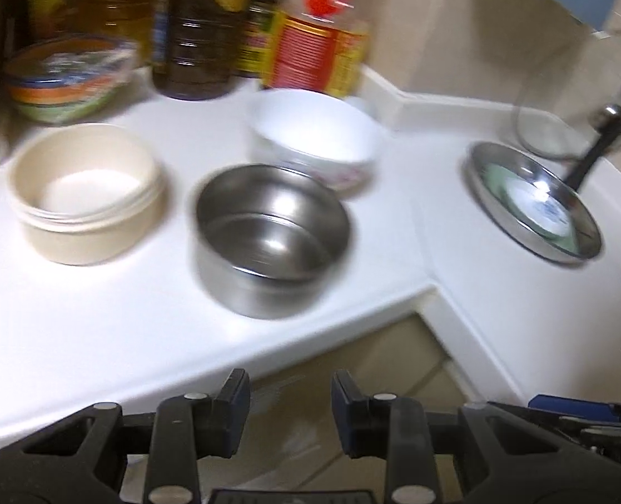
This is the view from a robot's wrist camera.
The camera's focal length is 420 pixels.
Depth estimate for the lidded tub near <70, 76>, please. Approx. 0.316 m.
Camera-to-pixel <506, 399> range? Approx. 0.292 m.
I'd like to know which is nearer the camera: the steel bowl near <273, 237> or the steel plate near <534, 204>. The steel bowl.
